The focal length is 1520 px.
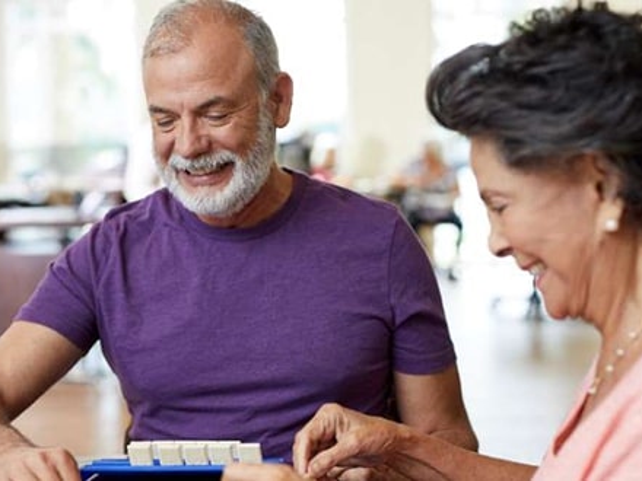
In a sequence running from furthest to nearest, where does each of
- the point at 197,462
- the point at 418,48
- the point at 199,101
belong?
the point at 418,48, the point at 199,101, the point at 197,462

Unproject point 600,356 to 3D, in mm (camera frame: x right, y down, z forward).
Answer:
(272, 113, 1489)

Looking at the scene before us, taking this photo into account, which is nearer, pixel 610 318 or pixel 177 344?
pixel 610 318

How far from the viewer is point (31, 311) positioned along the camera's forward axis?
2217 mm

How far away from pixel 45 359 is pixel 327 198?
472 millimetres

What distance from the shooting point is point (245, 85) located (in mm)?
2137

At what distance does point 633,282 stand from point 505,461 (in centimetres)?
55

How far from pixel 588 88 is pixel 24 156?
12.9 metres

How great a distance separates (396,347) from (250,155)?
1.13 ft

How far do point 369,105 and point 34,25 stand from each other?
317 cm

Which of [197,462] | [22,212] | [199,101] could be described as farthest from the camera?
[22,212]

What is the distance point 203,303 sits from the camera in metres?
2.16

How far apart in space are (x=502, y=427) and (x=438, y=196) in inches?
251

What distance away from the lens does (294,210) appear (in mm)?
2217

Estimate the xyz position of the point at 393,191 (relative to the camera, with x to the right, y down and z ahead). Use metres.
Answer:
(0.56, -0.38, 11.87)

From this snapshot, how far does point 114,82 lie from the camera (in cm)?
1422

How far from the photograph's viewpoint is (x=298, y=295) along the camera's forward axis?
7.07ft

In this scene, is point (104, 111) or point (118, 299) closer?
point (118, 299)

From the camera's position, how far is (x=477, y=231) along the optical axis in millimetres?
13484

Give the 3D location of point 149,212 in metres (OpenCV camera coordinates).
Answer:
(-0.26, -0.04, 2.27)

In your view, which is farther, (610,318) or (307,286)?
(307,286)

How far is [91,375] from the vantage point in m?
7.41

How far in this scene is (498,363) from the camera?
7697 millimetres
